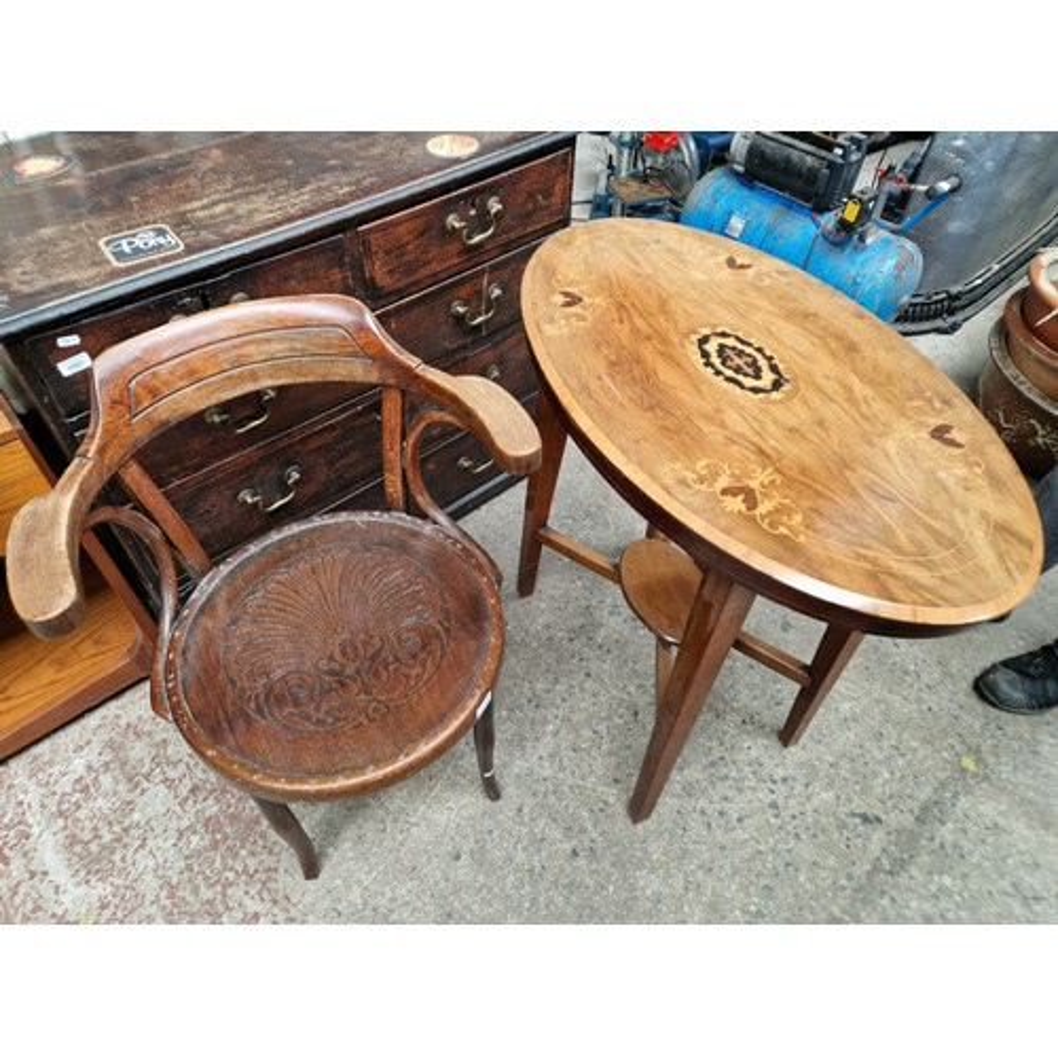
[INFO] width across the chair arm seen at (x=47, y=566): 0.3 ft.
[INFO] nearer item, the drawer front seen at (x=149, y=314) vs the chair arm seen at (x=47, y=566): The chair arm.
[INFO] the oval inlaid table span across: 2.6 ft.
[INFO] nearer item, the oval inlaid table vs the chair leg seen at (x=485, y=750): The oval inlaid table.
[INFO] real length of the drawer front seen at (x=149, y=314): 1.6 ft.
